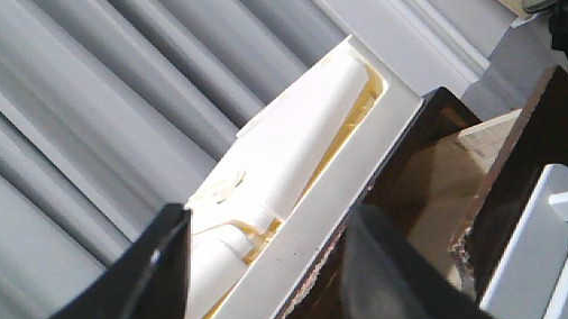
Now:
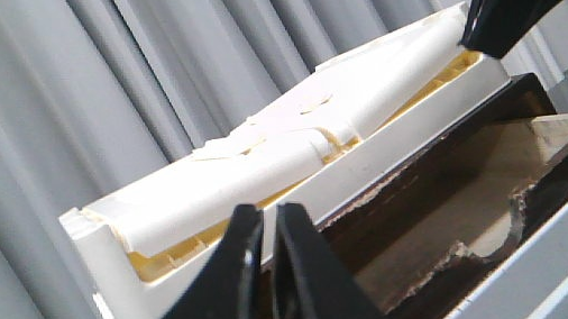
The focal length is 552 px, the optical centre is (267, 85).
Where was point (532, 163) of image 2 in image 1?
[473, 179]
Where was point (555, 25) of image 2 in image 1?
[464, 15]
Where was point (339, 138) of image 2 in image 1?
[258, 226]
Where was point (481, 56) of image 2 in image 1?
[385, 84]
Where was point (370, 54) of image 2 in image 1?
[279, 112]
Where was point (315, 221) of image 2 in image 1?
out of view
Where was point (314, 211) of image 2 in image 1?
out of view
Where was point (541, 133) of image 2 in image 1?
[471, 146]
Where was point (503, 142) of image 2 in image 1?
[439, 164]
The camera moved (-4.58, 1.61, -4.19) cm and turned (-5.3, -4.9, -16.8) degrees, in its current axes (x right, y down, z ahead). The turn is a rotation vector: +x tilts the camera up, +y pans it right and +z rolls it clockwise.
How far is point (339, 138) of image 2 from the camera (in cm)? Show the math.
In image 1: (258, 226)
Lens distortion: small
Corrected for the turn = (258, 226) rotated by (5.3, 4.9, 16.8) degrees = (272, 172)
Shift in x = 272 - 339 = -67 px
Pixels from centre = 272 - 267 = 5 px
Depth = (focal length × move right - pixels from centre × move ahead) / shift = (552 × (-4.58) - 5 × (-4.19)) / (-67) = (-2528.16 - (-20.95)) / (-67) = -2507.21 / (-67) = 37.4 cm
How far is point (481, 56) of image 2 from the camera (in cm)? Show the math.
In image 1: (385, 84)
Lens distortion: small
Corrected for the turn = (385, 84) rotated by (5.3, 4.9, 16.8) degrees = (438, 75)
Shift in x = 438 - 481 = -43 px
Pixels from centre = 438 - 267 = 171 px
Depth = (focal length × move right - pixels from centre × move ahead) / shift = (552 × (-4.58) - 171 × (-4.19)) / (-43) = (-2528.16 - (-716.49)) / (-43) = -1811.67 / (-43) = 42.1 cm
